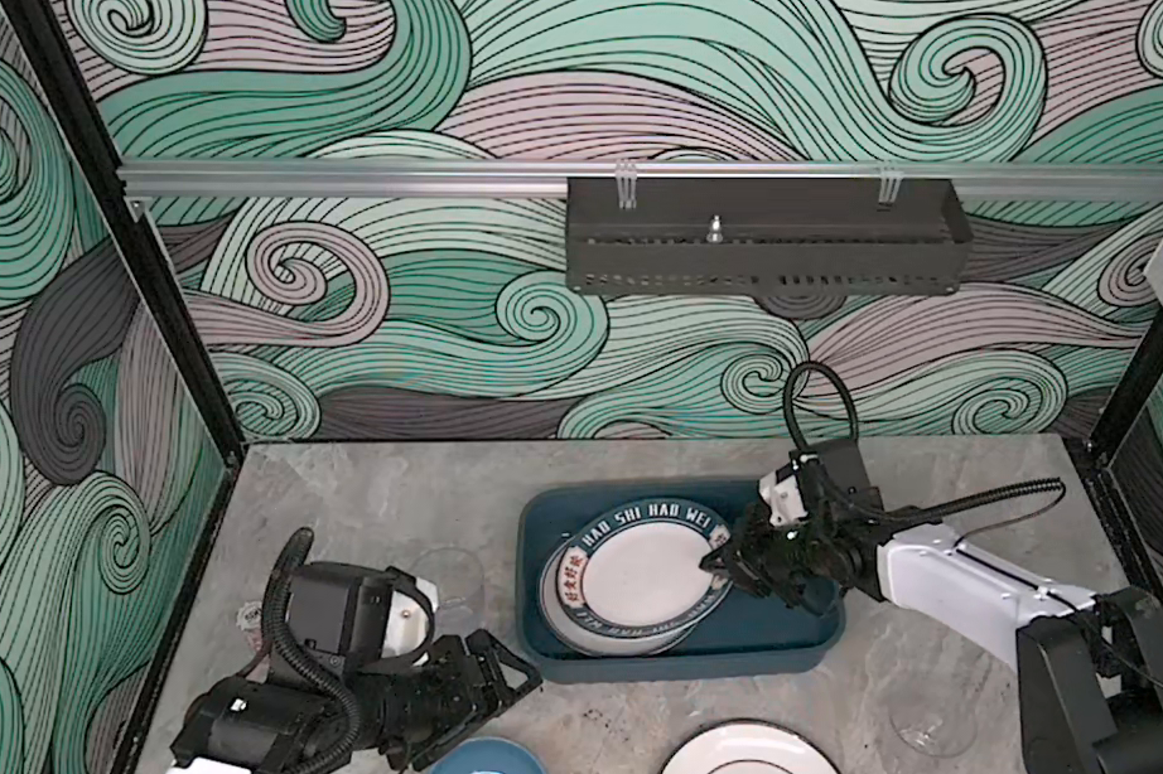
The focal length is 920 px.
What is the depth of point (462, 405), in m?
1.25
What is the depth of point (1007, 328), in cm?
117.0
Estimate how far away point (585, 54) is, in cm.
90.7
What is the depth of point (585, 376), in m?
1.20
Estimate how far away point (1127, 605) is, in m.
0.57
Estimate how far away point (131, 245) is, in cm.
102.2
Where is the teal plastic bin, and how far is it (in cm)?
(756, 637), 100.7 cm
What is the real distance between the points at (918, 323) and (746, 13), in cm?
44.7
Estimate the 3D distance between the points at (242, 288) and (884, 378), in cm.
82.3
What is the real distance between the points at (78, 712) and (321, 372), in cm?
49.6
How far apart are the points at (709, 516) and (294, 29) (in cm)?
63.7
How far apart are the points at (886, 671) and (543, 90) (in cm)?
71.8
